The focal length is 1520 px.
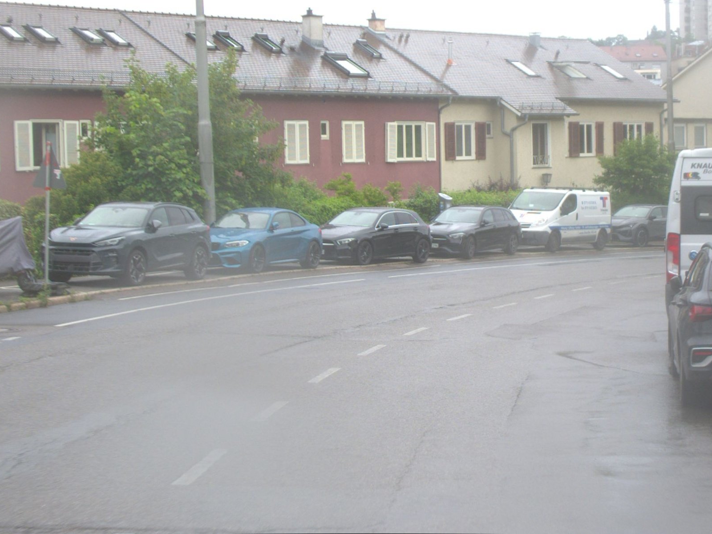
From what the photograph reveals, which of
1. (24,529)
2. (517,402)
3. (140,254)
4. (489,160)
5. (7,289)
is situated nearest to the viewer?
(24,529)

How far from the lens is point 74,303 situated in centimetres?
2608

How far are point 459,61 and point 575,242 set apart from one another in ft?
49.8

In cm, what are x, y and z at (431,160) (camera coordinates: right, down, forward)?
(283, -398, 5719)

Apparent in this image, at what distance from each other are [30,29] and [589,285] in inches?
837

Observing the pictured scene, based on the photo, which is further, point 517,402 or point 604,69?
point 604,69

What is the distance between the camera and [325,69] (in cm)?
5418

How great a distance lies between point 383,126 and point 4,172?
16.2 m

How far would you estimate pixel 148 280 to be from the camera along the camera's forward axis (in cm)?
2901

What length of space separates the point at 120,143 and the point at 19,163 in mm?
5679

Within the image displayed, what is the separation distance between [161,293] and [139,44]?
2309 cm

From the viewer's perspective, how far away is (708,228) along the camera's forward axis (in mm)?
17824

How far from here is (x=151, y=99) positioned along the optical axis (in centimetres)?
3775

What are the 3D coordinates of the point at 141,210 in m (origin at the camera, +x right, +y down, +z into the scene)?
(-4.26, -1.12, 30.22)

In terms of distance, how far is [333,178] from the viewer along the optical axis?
175ft

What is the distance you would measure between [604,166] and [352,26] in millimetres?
12487

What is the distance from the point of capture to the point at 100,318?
74.9 ft

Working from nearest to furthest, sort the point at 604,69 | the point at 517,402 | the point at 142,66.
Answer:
the point at 517,402
the point at 142,66
the point at 604,69

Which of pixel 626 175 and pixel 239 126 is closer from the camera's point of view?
pixel 239 126

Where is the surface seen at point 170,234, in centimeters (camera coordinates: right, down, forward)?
(-361, -63, 2971)

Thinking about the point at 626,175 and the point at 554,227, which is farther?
the point at 626,175

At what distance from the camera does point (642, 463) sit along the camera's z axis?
420 inches

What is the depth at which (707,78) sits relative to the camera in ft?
241
